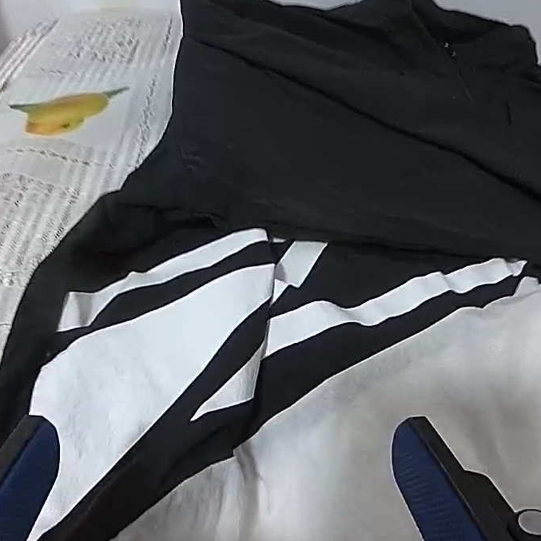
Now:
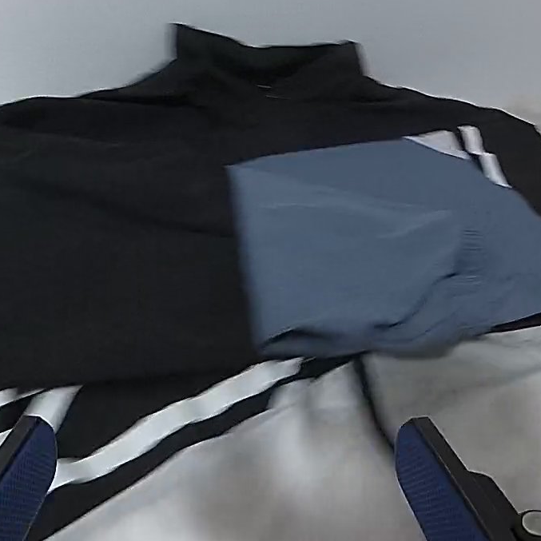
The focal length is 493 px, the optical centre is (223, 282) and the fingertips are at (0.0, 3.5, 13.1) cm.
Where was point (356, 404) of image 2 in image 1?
out of view
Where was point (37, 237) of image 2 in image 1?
[270, 106]
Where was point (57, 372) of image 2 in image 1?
[314, 224]
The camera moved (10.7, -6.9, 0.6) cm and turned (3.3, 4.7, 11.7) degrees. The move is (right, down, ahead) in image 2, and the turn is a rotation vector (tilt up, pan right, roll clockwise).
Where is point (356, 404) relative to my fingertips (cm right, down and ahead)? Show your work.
Same point in image 1: out of view, so can't triangulate
Estimated depth ≈ 23.2 cm
Right of the camera ≈ 6.5 cm
Down from the camera ≈ 6.0 cm
Offset = (right, down, depth) − fingertips = (6.5, 6.0, 23.2) − (0.0, 3.5, 13.1) = (6.5, 2.5, 10.1) cm
Between the fingers? no
